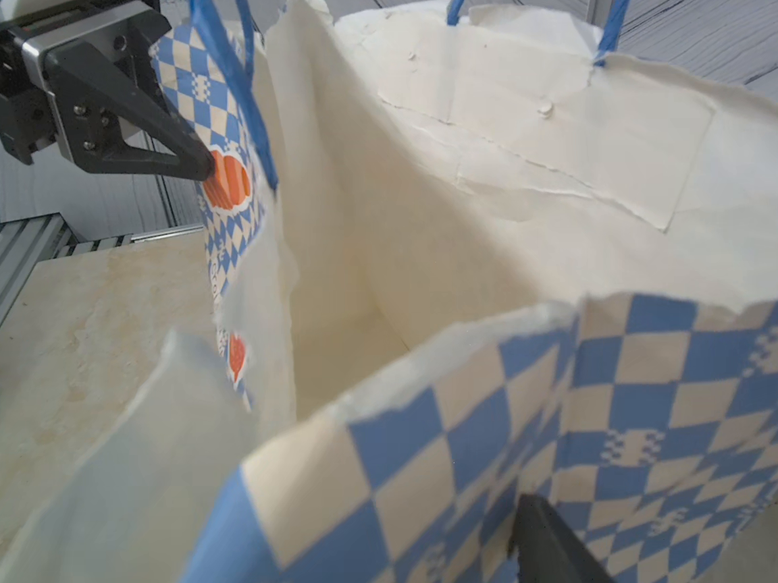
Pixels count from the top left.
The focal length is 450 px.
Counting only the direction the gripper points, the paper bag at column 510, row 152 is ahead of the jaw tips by 12.6 centimetres.
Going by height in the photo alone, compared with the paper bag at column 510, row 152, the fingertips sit lower.
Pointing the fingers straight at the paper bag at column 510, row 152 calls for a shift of 5.4 centimetres right and 3.6 centimetres up.
